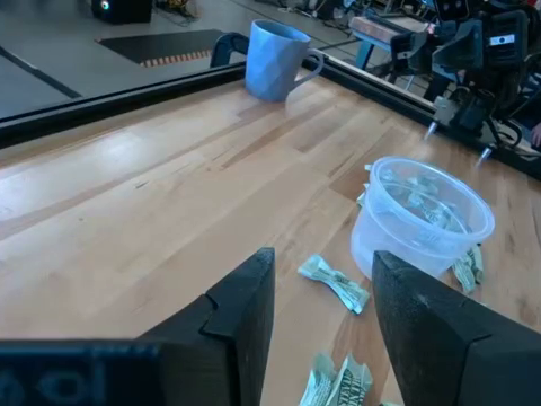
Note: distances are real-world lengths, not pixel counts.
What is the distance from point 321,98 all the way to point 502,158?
1.189ft

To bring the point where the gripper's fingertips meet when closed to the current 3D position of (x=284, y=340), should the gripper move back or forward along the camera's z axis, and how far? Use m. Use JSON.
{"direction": "forward", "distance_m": 0.142}

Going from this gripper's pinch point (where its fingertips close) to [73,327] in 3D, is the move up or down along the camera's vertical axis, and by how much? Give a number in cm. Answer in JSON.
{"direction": "down", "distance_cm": 5.4}

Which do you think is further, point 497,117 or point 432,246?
point 497,117

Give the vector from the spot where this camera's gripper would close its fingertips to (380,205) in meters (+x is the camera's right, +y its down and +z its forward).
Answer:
(0.072, -0.018, 0.185)

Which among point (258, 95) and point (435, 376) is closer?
point (435, 376)

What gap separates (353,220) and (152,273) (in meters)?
0.21

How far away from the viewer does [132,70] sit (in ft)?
9.05

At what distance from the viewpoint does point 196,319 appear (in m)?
0.07

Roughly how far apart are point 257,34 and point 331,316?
1.384 ft

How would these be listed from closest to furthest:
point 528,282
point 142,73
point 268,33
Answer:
1. point 528,282
2. point 268,33
3. point 142,73

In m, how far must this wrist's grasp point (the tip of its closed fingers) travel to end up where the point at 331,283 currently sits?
0.20

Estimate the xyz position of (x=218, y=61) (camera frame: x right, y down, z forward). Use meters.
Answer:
(-0.096, -0.263, 0.688)

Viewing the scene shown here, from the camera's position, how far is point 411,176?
330mm

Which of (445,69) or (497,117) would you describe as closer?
(445,69)

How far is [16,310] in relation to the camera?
22.3 cm

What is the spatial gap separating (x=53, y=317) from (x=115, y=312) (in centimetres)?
3.4

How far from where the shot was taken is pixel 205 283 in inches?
10.73

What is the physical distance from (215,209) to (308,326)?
13.9cm

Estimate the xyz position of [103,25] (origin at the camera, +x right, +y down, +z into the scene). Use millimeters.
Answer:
(-1485, -1581, 3350)

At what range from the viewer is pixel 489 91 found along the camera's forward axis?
24.17 inches

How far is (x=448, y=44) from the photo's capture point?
46.1cm

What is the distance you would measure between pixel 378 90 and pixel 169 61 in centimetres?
276.0

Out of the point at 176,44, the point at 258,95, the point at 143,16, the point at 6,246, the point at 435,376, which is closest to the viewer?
the point at 435,376

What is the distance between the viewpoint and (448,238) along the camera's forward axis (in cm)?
27.3

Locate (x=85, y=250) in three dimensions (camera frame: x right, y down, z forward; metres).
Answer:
(-0.132, 0.034, 0.270)

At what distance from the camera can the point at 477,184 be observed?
21.34 inches
